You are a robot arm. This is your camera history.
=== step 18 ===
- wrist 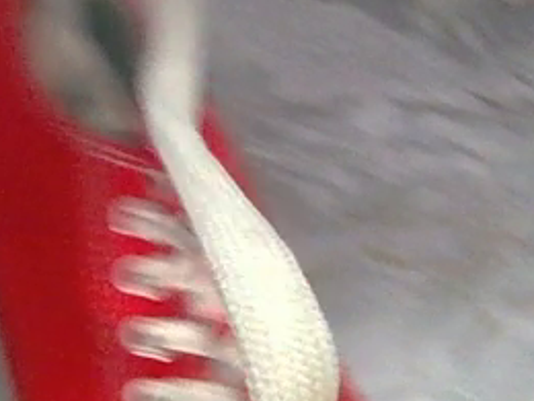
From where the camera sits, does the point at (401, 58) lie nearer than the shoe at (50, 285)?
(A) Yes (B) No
B
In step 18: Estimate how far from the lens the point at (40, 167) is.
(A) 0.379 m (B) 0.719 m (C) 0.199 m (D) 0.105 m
C
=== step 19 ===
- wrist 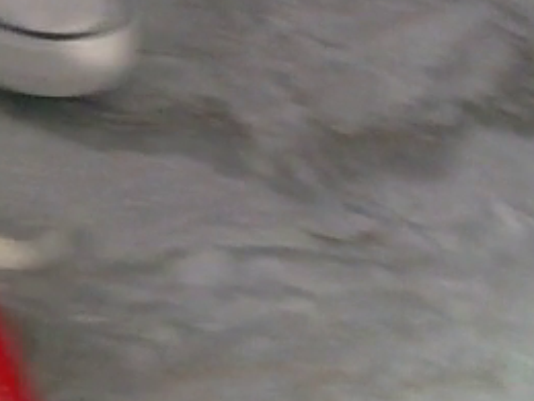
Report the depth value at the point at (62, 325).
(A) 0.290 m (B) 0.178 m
A
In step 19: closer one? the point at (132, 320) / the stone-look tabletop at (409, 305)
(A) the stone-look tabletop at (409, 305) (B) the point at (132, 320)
B
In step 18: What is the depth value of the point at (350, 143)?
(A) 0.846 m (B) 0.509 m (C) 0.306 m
C
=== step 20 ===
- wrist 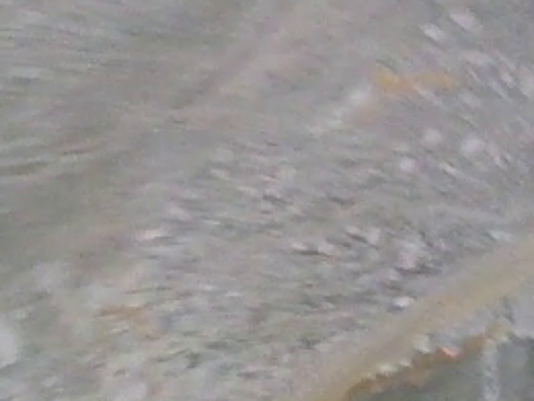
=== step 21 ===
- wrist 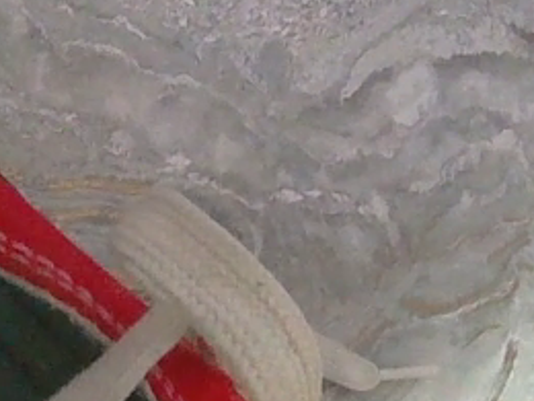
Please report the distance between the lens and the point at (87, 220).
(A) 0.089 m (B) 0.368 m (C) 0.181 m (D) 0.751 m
C
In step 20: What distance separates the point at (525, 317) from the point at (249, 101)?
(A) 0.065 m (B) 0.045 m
A
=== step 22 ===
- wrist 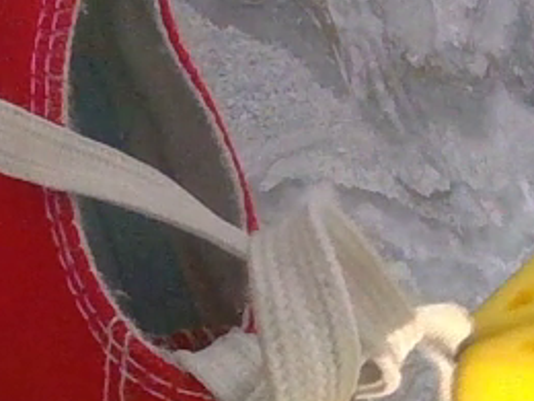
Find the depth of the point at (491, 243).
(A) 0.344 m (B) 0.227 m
A
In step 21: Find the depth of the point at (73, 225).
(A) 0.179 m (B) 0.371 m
A
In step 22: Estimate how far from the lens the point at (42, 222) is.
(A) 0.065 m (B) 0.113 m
B
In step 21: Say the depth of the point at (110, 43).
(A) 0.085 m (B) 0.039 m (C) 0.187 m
C
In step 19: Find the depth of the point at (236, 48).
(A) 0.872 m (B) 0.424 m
B
